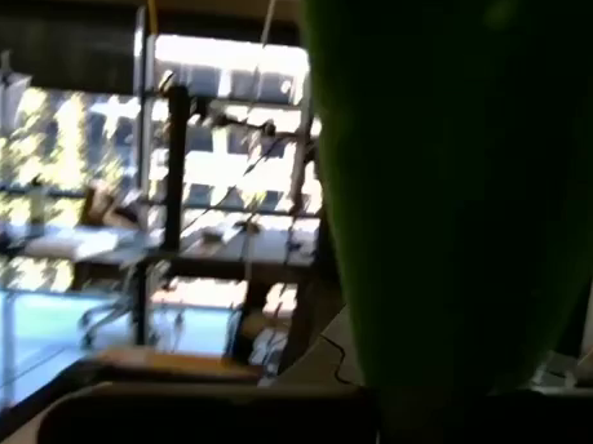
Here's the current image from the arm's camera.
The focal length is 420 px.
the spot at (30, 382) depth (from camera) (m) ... 2.230
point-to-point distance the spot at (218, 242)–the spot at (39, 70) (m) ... 2.363
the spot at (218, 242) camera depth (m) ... 1.144
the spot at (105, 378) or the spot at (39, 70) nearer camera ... spot at (105, 378)
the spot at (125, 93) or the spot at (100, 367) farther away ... spot at (125, 93)
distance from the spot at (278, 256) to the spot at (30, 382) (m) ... 1.915
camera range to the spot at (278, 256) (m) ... 1.013
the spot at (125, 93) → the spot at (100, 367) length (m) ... 2.419
